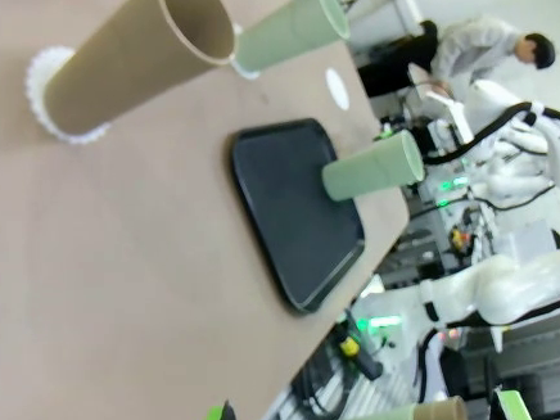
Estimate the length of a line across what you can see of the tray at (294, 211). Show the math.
Actual size ≈ 26.0 cm
Edge pixels: (268, 126), (331, 288)
Apparent size = √((331 - 268)² + (288 - 126)²) = 174 px
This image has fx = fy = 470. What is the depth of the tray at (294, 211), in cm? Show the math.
Distance from the camera = focal length × actual size / apparent size = 470 × 26.0 / 174 = 70.2 cm
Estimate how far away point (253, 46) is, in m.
0.623
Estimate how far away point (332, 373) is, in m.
0.940
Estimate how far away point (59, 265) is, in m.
0.325
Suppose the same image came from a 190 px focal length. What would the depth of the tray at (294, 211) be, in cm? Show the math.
Distance from the camera = focal length × actual size / apparent size = 190 × 26.0 / 174 = 28.4 cm
